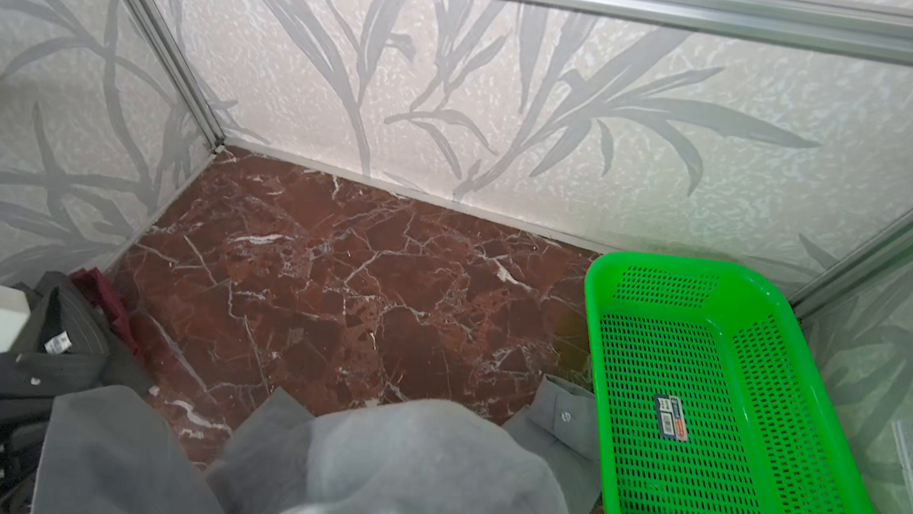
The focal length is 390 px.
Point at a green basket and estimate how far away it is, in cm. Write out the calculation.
Location: (740, 509)
Endpoints: (600, 437), (835, 416)
Size in the image = √((835 - 600)² + (437 - 416)²) = 236 px
Actual size ≈ 27.2 cm
Distance = focal length · actual size / size in the image = 390 · 27.2 / 236 = 44.9 cm
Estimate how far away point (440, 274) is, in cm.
67.3
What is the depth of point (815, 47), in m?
0.411
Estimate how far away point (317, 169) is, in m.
0.827
